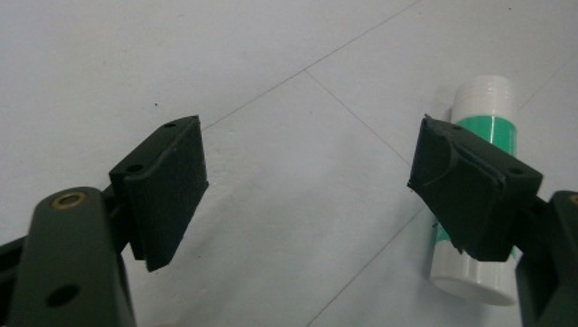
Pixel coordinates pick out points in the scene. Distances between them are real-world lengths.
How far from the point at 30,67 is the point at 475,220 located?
207mm

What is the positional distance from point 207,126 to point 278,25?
0.08 metres

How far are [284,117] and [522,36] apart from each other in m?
0.17

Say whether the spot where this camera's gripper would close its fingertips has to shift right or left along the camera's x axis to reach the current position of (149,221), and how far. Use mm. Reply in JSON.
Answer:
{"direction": "left", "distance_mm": 40}

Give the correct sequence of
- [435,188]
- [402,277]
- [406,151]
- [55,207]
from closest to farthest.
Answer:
1. [55,207]
2. [435,188]
3. [402,277]
4. [406,151]

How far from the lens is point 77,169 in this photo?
0.13 metres

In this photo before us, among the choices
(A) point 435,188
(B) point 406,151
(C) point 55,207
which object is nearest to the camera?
(C) point 55,207

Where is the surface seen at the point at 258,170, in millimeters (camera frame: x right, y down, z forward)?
(-14, 3, 133)

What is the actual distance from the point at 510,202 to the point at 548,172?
0.11 metres

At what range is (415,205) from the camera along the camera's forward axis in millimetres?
130

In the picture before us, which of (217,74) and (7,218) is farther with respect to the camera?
(217,74)

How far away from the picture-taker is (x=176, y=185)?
0.282ft

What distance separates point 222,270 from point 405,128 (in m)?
0.11

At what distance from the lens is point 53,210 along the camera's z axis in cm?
6.6

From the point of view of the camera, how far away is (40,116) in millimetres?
139

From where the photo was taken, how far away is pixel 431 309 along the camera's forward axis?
11.1 cm

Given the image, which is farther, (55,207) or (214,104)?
(214,104)

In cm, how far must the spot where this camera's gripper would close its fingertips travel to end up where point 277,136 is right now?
3.7

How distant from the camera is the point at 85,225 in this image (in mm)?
62

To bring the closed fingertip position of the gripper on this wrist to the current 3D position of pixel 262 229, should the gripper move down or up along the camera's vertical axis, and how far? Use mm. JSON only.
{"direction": "down", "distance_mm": 32}

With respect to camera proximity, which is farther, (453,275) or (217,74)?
(217,74)

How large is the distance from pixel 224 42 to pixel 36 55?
0.324ft

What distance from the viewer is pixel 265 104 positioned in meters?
0.15

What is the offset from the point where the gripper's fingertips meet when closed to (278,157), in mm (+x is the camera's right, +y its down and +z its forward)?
(-10, 2, 29)

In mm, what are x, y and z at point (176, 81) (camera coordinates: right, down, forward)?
(-59, -43, 154)

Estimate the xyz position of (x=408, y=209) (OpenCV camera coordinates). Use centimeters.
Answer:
(5.2, 2.0, 12.9)

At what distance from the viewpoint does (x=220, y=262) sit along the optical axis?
114mm
